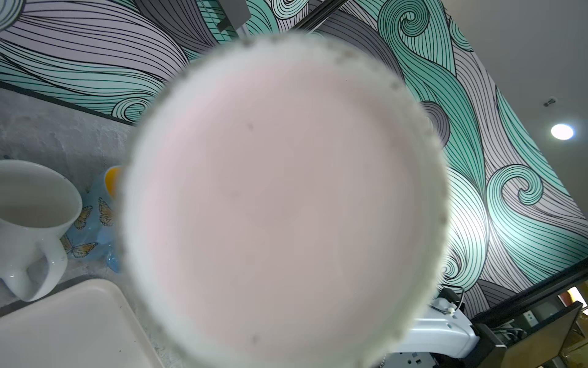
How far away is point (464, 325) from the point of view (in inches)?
12.18

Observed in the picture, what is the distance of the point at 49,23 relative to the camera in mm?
338

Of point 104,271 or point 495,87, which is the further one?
point 495,87

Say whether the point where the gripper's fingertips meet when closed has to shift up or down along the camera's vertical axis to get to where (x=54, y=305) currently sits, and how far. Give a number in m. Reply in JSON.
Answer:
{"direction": "down", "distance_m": 0.078}

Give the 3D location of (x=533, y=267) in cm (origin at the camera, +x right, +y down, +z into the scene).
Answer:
(74.2, 22.0, 62.6)

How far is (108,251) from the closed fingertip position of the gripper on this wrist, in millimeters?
335

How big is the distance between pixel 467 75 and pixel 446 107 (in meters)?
0.10

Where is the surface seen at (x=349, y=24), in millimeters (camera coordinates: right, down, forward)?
(191, -494, 663)

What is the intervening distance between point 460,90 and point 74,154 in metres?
0.98

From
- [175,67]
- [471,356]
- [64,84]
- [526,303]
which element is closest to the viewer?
[471,356]

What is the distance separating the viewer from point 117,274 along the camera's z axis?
1.073 feet

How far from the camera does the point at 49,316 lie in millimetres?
237

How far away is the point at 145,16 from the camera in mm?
408

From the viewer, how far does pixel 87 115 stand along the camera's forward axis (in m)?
0.45

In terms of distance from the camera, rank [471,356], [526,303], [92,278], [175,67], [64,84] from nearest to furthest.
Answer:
[92,278]
[471,356]
[64,84]
[175,67]
[526,303]

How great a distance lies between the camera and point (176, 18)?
1.454 feet

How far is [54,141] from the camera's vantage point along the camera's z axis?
0.36 metres

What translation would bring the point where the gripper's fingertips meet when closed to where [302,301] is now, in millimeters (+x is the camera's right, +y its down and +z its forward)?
(5, -19, -32)

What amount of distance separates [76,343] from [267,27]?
0.74 metres

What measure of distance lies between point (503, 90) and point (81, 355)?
107.8cm

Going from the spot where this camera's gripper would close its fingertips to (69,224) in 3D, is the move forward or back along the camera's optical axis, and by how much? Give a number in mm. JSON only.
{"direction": "forward", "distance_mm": 136}

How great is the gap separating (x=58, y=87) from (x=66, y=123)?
86 mm

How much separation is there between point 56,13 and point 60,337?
1.474 feet

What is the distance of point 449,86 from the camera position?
0.64 metres

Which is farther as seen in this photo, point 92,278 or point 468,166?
point 468,166

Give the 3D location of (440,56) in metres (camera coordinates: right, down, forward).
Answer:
(0.465, -0.385, 0.637)
